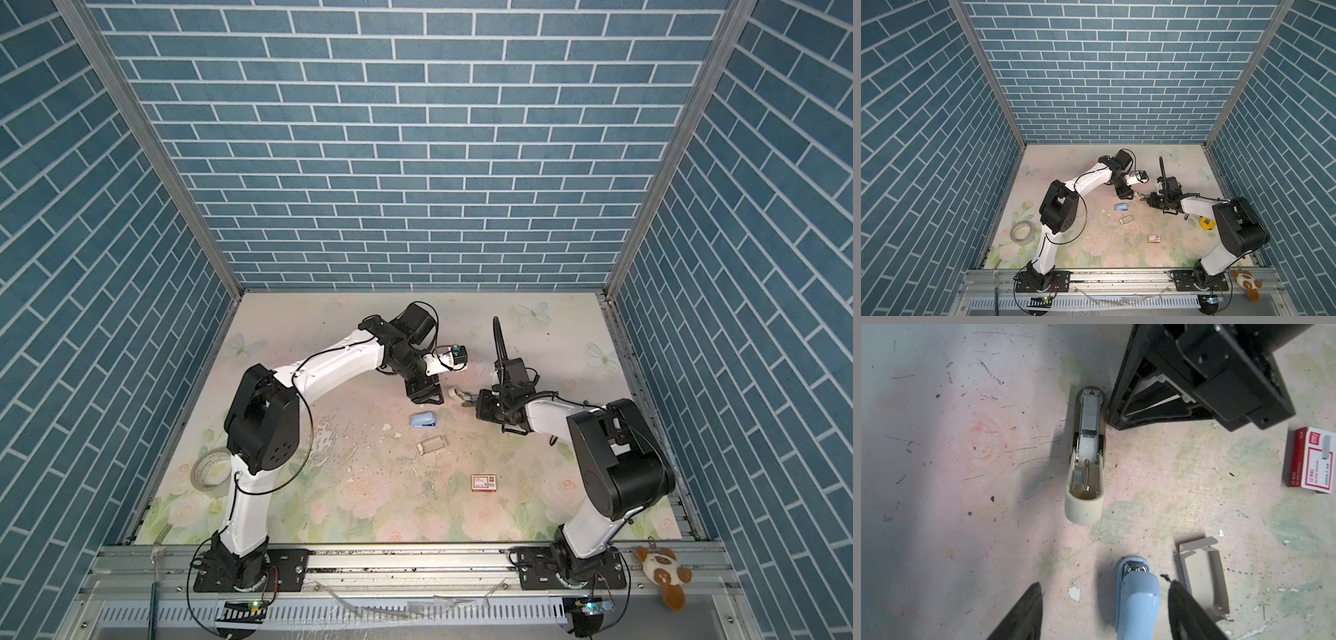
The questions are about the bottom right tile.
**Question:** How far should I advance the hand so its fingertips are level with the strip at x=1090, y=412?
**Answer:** About 3.9 inches.

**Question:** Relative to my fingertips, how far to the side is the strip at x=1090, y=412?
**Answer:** 0.3 inches left.

